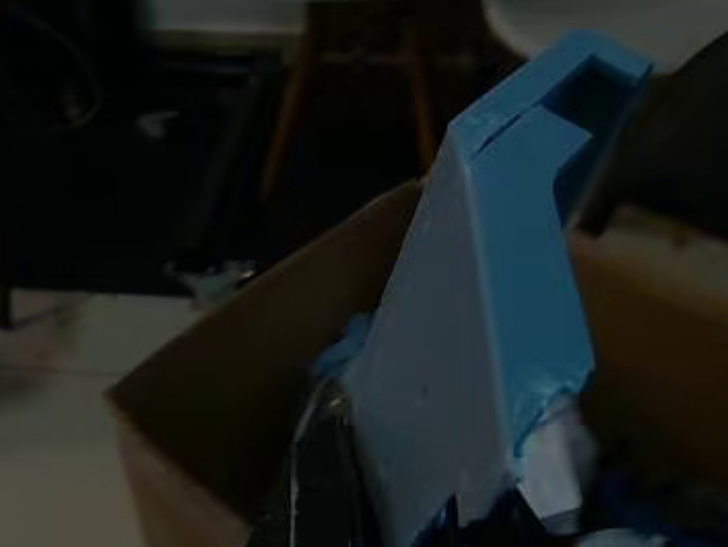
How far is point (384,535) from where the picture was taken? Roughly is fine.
8 centimetres

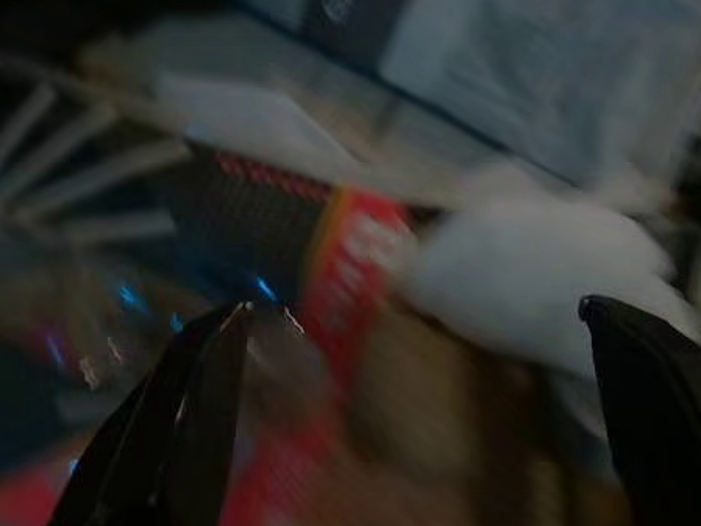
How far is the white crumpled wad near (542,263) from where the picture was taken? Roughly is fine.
12 centimetres

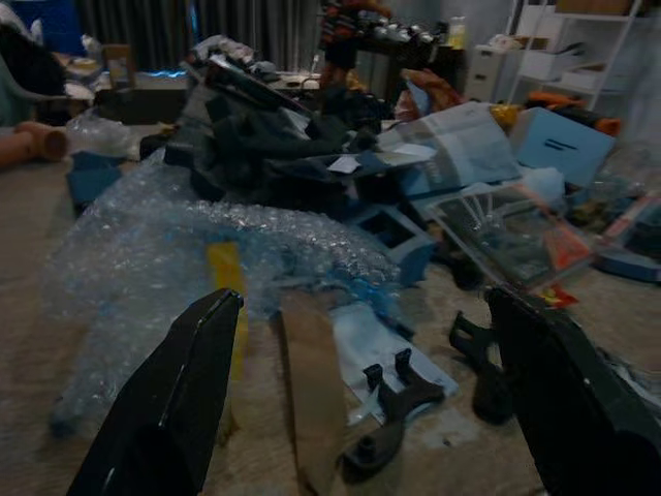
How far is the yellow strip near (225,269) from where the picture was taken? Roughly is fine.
22 centimetres

